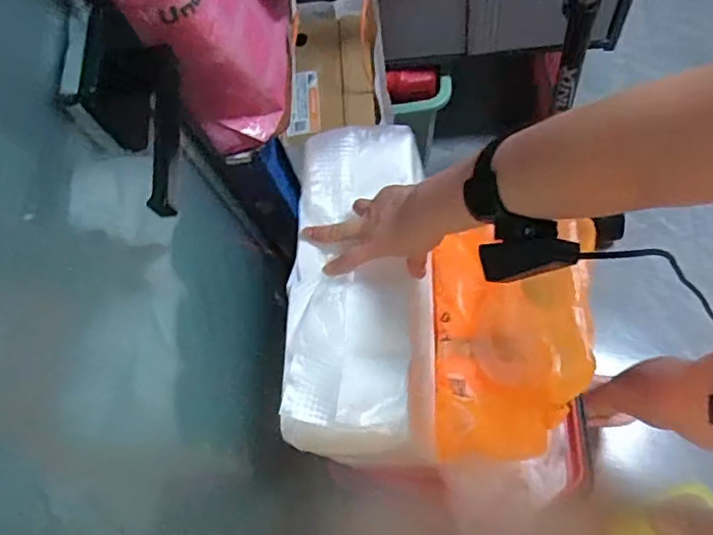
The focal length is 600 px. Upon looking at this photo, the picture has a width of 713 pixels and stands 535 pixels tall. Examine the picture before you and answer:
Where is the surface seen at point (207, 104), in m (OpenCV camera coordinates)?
(-0.174, -0.190, 0.695)

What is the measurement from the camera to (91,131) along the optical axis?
416 millimetres

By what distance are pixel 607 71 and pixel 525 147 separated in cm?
159.9

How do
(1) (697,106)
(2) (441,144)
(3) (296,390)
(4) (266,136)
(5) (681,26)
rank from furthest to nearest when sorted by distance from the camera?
(5) (681,26) > (2) (441,144) > (4) (266,136) > (3) (296,390) > (1) (697,106)

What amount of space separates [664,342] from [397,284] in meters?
0.848

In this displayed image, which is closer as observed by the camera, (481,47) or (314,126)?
(314,126)

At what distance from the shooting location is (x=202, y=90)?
0.677m

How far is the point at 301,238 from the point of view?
657 millimetres

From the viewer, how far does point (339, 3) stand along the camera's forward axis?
2.962 ft

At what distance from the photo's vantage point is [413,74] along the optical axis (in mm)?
1144

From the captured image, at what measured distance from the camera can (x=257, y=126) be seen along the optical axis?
72.2 cm

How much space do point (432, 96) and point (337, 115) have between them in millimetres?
393

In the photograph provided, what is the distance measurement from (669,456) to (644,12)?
116.9cm

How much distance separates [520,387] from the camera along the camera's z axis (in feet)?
2.371

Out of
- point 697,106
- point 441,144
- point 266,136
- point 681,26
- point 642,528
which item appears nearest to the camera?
point 697,106

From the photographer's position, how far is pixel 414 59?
1.120 meters

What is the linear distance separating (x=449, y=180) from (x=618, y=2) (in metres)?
0.764

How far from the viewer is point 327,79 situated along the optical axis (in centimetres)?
86.1

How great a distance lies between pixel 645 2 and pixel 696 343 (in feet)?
3.113

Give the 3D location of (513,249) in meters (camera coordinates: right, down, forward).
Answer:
(0.117, -0.013, 0.444)

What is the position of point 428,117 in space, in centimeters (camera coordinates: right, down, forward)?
(14.1, -29.3, 116.5)

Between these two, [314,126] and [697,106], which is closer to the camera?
[697,106]

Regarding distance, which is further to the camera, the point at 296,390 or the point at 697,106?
the point at 296,390
